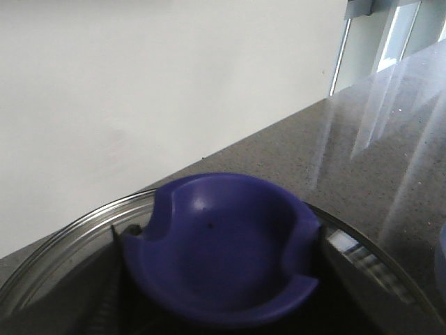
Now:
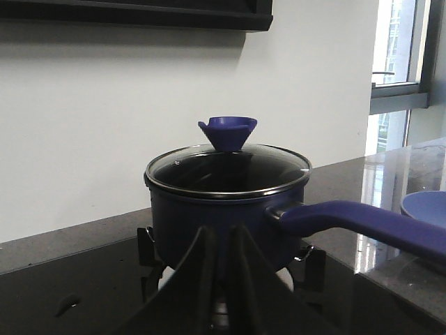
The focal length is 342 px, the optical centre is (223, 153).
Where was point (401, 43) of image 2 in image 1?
out of view
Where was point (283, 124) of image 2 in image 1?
[240, 75]
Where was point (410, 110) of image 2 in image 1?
[350, 19]
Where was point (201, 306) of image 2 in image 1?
on the gripper
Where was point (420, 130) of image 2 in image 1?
[358, 41]
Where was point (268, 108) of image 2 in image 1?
[221, 54]
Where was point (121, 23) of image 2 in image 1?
out of view
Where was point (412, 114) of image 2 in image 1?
[353, 23]
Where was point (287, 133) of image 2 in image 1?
[244, 86]
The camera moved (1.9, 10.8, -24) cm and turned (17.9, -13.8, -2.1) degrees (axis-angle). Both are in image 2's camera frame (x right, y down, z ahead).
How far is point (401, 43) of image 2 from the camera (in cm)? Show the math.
In image 1: out of view, so can't triangulate
Depth ≈ 152.8 cm
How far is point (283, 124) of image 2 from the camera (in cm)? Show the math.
In image 1: (240, 75)
Lens distortion: small
Corrected for the turn = (240, 75) rotated by (-17.9, 13.8, 2.1) degrees = (326, 185)
Parallax in y = 185 - 124 = 61 px
Pixels from centre = 185 - 153 = 32 px
Depth = (focal length · move down - pixels from centre · move ahead) / parallax = (342 · 10.8 - 32 · (-24)) / 61 = (3693.6 - (-768)) / 61 = 4461.6 / 61 = 73.1 cm
